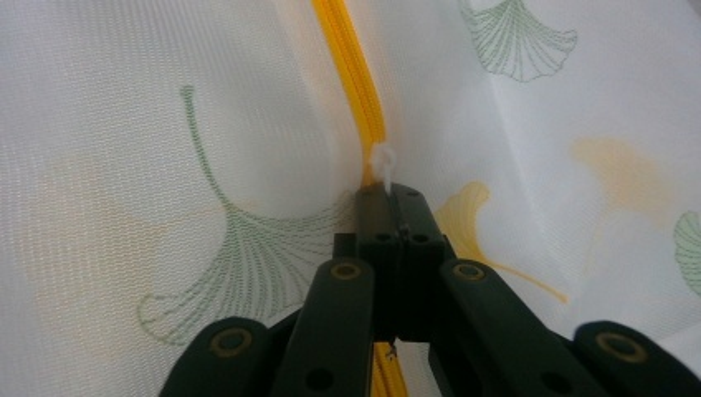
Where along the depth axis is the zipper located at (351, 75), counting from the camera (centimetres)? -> 11.6 centimetres
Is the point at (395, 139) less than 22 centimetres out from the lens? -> yes
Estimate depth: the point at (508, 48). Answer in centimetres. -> 15.2 centimetres
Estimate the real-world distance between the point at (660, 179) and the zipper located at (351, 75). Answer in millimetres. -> 151 millimetres
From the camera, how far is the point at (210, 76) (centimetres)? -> 12.5 centimetres
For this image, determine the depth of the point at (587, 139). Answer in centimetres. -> 15.6 centimetres
